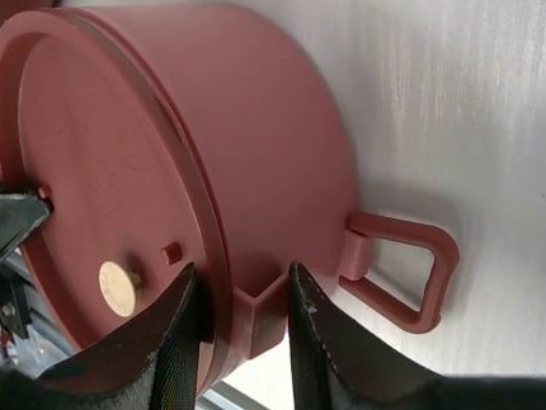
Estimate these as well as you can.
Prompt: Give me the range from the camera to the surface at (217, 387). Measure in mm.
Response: It's roughly 278 mm from the lens.

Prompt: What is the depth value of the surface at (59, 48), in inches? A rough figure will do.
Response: Maybe 6 in.

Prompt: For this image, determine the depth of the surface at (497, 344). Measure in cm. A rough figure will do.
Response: Looks like 16 cm.

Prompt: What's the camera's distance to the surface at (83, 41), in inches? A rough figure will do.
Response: Maybe 5 in.

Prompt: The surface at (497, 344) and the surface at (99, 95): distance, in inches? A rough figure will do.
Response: About 6 in apart.

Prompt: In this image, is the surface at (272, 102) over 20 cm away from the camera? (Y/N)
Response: N

